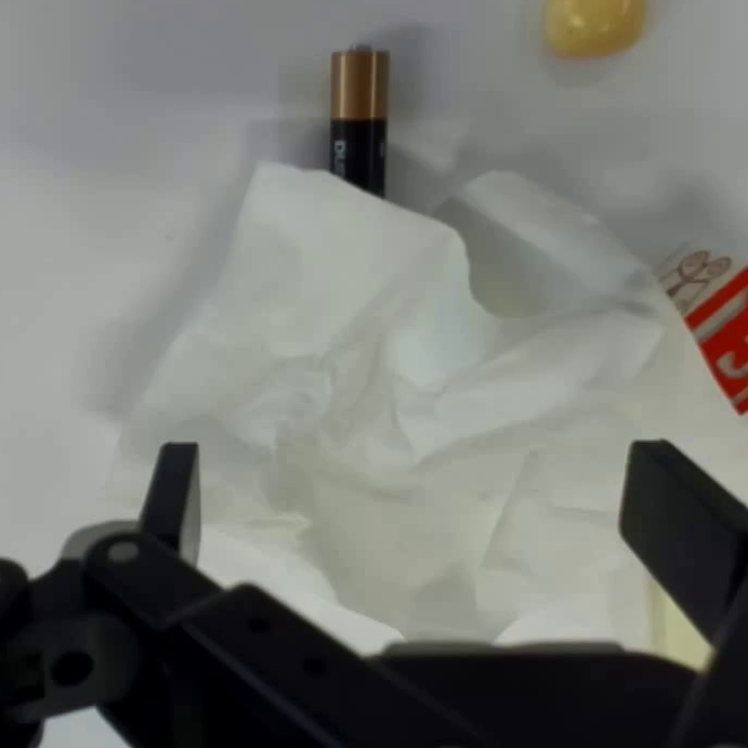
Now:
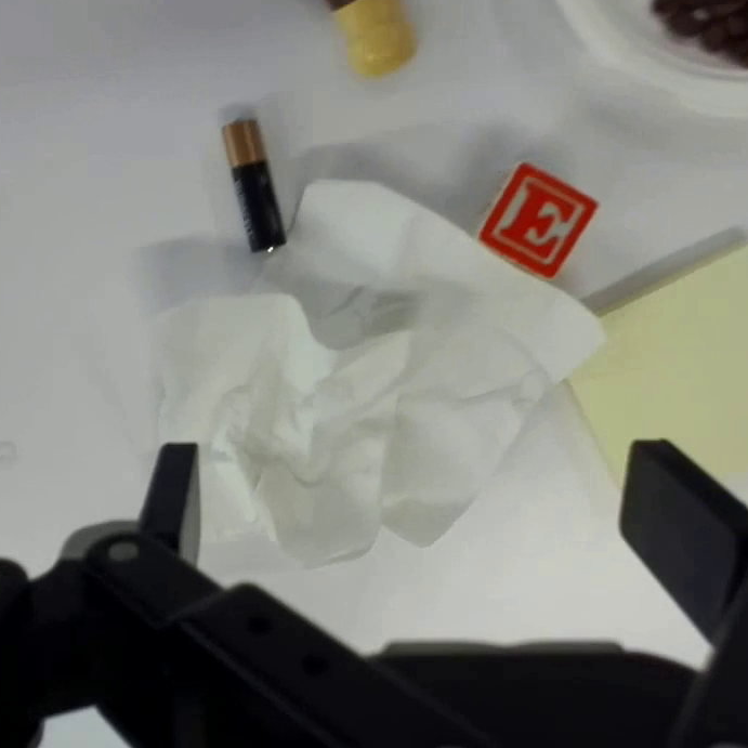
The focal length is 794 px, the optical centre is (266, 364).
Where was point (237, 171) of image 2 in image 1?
[341, 127]
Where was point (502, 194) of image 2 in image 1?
[715, 291]
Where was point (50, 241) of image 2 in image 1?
[6, 129]
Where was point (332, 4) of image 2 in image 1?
out of view
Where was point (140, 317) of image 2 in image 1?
[113, 283]
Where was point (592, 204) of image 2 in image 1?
out of view
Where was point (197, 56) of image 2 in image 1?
out of view
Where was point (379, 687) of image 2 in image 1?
on the gripper
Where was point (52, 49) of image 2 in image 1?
out of view
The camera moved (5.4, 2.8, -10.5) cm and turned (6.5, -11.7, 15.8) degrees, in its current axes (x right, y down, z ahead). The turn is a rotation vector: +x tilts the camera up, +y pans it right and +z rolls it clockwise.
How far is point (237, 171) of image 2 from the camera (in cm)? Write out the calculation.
In image 1: (341, 127)
Lens distortion: small
With the camera's turn undone = (341, 127) rotated by (-6.5, 11.7, -15.8) degrees = (447, 182)
Shift in x = 447 - 237 = 210 px
Pixels from centre = 447 - 266 = 181 px
Depth = (focal length × move right - pixels from centre × move ahead) / shift = (794 × 5.4 - 181 × (-10.5)) / 210 = (4287.6 - (-1900.5)) / 210 = 6188.1 / 210 = 29.5 cm
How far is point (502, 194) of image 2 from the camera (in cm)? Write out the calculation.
In image 1: (715, 291)
Lens distortion: small
With the camera's turn undone = (715, 291) rotated by (-6.5, 11.7, -15.8) degrees = (918, 216)
Shift in x = 918 - 502 = 416 px
Pixels from centre = 918 - 266 = 652 px
Depth = (focal length × move right - pixels from centre × move ahead) / shift = (794 × 5.4 - 652 × (-10.5)) / 416 = (4287.6 - (-6846)) / 416 = 11133.6 / 416 = 26.8 cm
